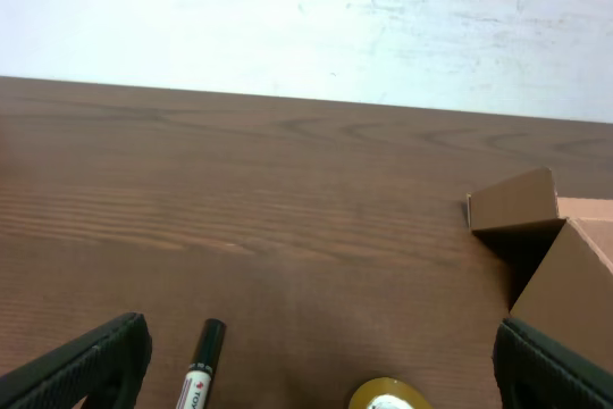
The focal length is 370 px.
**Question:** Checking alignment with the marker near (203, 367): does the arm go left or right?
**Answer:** left

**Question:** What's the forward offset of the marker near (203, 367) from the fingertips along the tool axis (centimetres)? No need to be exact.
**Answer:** around 9 cm

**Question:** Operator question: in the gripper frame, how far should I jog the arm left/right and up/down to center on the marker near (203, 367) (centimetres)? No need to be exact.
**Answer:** left: 7 cm; down: 12 cm

